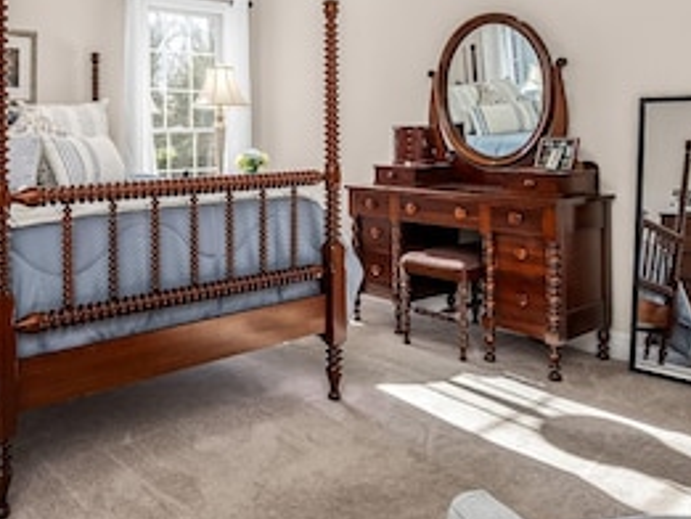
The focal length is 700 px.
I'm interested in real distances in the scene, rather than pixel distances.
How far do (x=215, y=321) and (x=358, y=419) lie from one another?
2.23ft

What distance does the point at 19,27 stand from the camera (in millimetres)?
4021

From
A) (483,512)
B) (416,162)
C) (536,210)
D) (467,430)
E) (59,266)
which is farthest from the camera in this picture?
(416,162)

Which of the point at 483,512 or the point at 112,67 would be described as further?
the point at 112,67

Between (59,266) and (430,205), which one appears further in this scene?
(430,205)

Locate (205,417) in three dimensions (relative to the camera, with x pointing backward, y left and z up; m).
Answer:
(-2.85, 0.57, -0.60)

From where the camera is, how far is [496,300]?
12.0 ft

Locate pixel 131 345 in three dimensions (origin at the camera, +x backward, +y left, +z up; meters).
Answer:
(-2.42, 0.75, -0.29)

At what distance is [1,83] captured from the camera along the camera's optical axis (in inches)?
74.0

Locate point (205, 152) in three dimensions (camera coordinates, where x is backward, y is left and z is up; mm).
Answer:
(-5325, 1106, 838)

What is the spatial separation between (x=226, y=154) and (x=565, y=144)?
2571mm

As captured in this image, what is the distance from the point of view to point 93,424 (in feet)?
8.90

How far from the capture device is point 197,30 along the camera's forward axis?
16.8 ft

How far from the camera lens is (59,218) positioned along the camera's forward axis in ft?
7.41

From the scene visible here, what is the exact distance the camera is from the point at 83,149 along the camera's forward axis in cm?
344

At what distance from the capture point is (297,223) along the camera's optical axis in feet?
10.0

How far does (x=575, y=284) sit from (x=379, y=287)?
105 centimetres

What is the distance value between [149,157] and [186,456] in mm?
2714

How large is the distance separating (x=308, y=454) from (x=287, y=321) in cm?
56

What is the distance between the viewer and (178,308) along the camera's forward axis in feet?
8.50

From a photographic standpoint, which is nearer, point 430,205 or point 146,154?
point 430,205

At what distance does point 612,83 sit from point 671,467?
1.82 m

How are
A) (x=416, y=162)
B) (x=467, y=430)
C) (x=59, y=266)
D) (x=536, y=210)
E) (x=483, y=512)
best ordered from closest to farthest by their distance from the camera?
(x=483, y=512) < (x=59, y=266) < (x=467, y=430) < (x=536, y=210) < (x=416, y=162)
